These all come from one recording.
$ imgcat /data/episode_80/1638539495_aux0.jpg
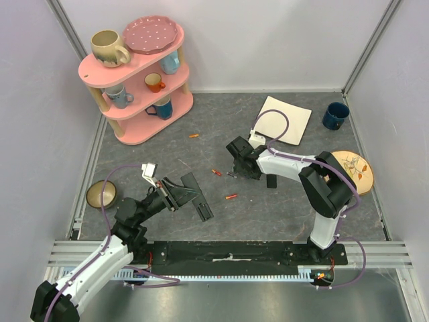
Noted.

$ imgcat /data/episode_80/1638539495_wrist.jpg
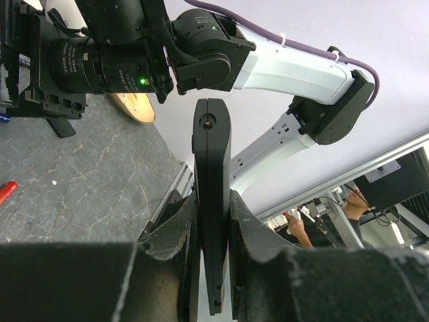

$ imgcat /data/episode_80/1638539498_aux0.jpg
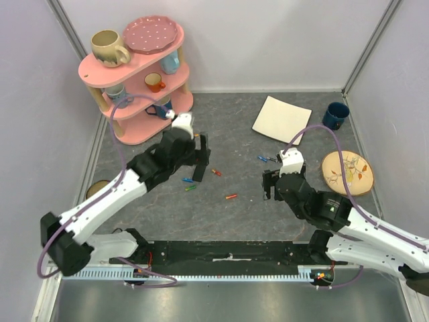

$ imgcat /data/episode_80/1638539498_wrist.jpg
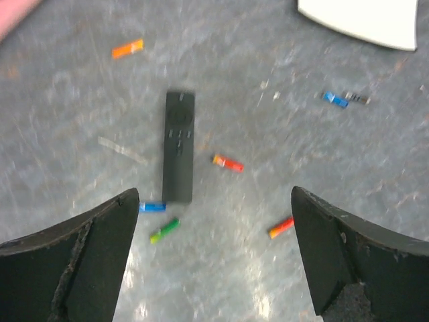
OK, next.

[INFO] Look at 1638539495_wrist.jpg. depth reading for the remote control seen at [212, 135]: 0.09 m
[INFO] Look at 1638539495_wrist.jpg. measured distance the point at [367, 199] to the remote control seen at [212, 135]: 1.04 m
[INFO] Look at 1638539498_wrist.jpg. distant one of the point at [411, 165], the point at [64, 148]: the point at [411, 165]
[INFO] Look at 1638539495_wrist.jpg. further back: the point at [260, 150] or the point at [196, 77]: the point at [260, 150]
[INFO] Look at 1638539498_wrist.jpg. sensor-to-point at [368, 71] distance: 0.42 m
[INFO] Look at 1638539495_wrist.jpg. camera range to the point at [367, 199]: 0.96 m
